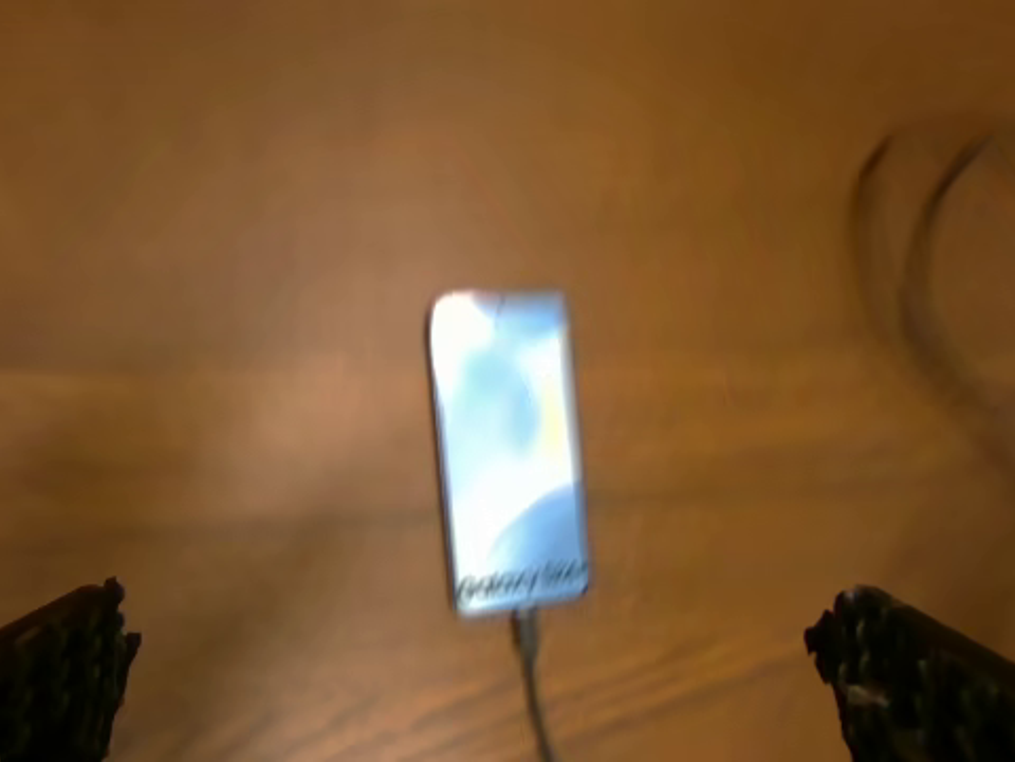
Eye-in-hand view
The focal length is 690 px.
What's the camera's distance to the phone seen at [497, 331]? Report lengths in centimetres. Its depth is about 37.2 centimetres.
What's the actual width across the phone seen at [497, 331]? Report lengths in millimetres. I'd say 76 millimetres.
